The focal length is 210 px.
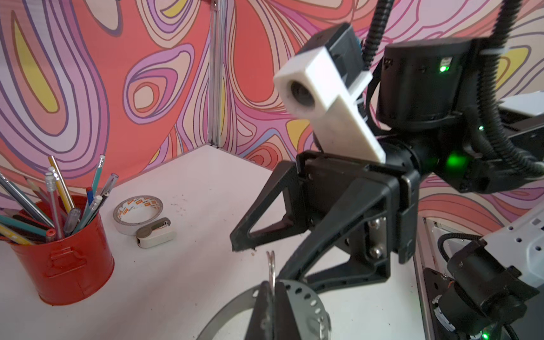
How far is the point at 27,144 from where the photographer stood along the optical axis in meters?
0.40

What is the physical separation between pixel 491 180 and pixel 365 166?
4.73 inches

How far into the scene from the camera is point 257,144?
80.5 centimetres

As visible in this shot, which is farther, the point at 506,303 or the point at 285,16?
the point at 285,16

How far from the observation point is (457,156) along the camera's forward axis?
18.5 cm

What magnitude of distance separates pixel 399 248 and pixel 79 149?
2.024ft

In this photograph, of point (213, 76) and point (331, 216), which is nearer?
point (331, 216)

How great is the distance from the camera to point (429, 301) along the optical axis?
40.0 centimetres

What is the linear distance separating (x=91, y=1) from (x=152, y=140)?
1.010 feet

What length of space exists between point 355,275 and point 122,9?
25.23 inches

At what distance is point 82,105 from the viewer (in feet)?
1.49

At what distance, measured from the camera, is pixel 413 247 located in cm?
15.3

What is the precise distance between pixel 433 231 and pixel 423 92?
0.59 metres

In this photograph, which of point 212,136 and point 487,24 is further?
point 212,136

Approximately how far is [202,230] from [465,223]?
71.1 centimetres

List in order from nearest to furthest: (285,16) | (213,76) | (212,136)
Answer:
(285,16), (213,76), (212,136)

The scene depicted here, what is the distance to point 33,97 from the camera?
0.39 metres

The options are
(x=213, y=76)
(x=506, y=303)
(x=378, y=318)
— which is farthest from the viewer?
(x=213, y=76)

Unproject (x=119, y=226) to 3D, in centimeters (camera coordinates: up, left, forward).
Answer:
(-10.4, 29.6, 41.0)

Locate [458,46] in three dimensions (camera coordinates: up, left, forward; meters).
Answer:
(0.079, -0.128, 0.148)

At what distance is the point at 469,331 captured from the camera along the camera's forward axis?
346mm

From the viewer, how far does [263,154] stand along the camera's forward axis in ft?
2.65

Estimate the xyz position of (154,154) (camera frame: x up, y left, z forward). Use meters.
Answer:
(0.043, 0.360, 0.649)
